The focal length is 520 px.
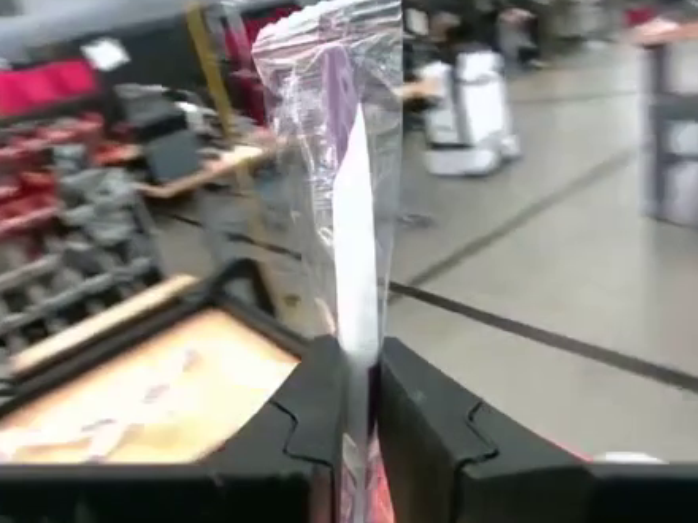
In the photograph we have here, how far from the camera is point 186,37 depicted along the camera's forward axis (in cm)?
470.0

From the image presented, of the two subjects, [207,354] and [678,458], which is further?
[678,458]

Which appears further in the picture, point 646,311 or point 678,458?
point 646,311

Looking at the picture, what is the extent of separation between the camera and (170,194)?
218.9 centimetres

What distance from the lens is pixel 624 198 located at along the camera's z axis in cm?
282.7

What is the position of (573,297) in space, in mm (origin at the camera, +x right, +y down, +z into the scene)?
(874, 141, 2100)

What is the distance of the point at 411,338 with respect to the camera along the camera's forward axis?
2093 mm

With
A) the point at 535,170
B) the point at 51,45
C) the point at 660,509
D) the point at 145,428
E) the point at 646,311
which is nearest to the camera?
the point at 660,509

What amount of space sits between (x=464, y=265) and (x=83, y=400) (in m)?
2.178

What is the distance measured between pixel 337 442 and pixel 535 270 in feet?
7.987

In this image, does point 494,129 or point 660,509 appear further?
point 494,129

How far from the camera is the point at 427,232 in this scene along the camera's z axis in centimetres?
306.7

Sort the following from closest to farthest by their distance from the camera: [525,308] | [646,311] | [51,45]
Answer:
[646,311], [525,308], [51,45]

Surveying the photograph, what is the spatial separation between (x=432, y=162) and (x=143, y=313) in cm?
342.6

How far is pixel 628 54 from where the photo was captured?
4954 millimetres

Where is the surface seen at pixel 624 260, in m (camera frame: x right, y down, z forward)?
(1.147, -0.002, 2.264)

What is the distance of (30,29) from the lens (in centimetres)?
412.4

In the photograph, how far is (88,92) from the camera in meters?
2.048

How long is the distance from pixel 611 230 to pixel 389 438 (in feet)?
8.984

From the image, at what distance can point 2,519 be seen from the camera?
1.33 inches

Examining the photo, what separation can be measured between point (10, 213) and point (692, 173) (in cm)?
332.6

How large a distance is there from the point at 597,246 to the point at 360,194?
255.8 cm

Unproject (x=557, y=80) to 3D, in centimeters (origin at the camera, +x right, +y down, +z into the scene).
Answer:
(194.7, -170.8, 505.5)
